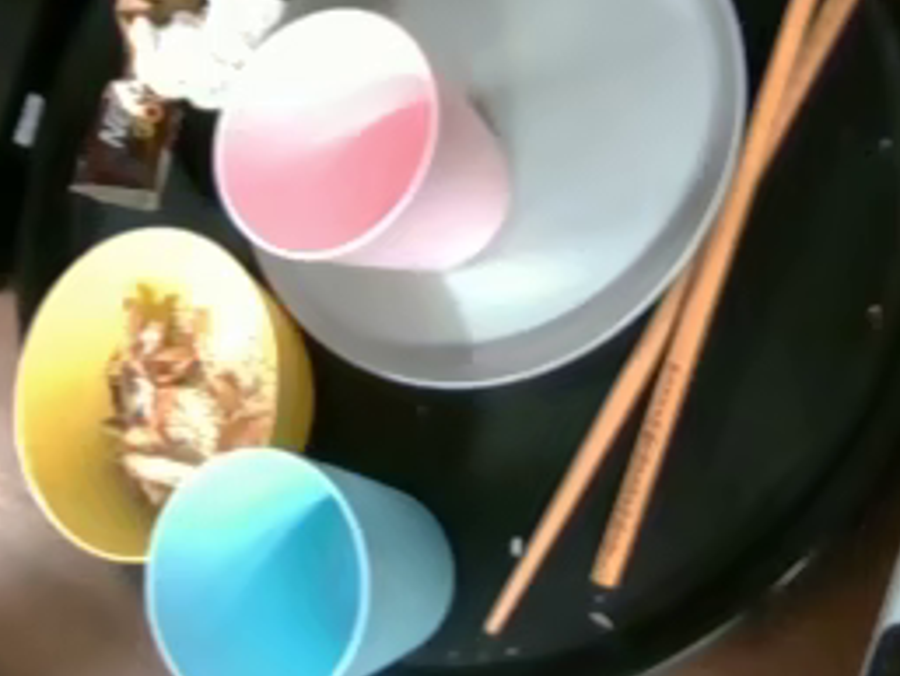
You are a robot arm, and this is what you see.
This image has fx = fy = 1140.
In this image, is the pink cup at (355, 152) narrower than 13 centimetres? Yes or no?
yes
distance camera the pink cup at (355, 152)
Answer in centimetres. Digits only.
37.1
Quick one: depth of the chopstick at (800, 22), in centimetres? Digits only.
34.2
